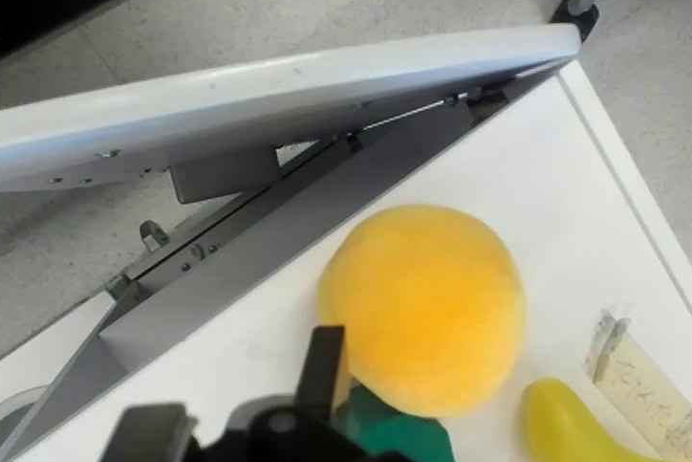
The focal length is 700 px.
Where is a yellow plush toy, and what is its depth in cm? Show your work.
Pixel: (421, 293)
Endpoints: (342, 243), (510, 368)
Apparent size = √((510 - 342)² + (368 - 243)²) = 209 px
Actual size ≈ 6.3 cm
Depth = focal length × actual size / apparent size = 700 × 6.3 / 209 = 21.1 cm
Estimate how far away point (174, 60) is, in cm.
102.4
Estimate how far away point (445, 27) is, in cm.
111.4
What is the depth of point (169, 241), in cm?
71.8
